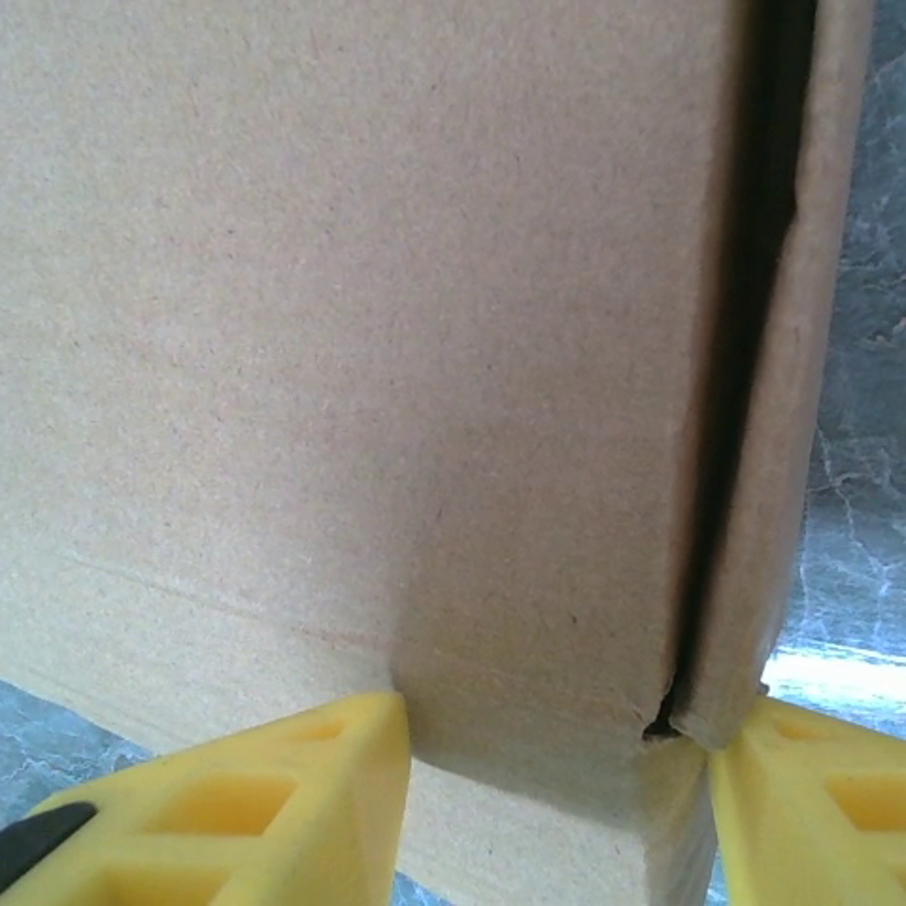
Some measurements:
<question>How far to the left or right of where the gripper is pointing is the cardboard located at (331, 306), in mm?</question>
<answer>28 millimeters left, approximately.</answer>
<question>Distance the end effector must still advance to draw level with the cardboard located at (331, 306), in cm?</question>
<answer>I'd say 2.0 centimeters.</answer>
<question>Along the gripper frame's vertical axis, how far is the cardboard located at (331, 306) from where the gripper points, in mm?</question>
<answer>Shift 48 millimeters up.</answer>
